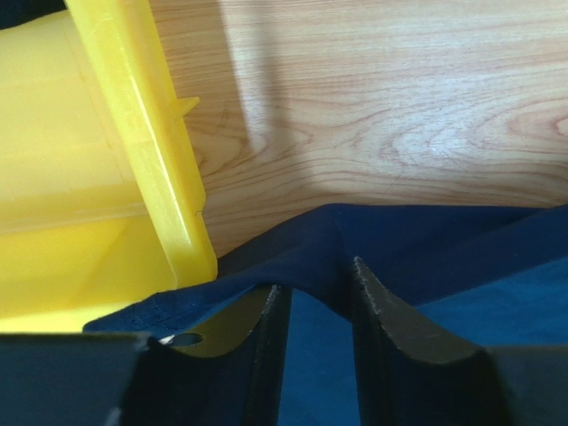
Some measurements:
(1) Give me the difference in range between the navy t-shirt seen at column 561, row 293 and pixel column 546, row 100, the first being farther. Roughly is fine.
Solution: Approx. 0.04 metres.
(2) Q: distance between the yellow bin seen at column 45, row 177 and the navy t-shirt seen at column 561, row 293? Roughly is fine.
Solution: Approx. 0.26 metres.
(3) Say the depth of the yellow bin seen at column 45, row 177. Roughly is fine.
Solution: Approx. 0.18 metres.
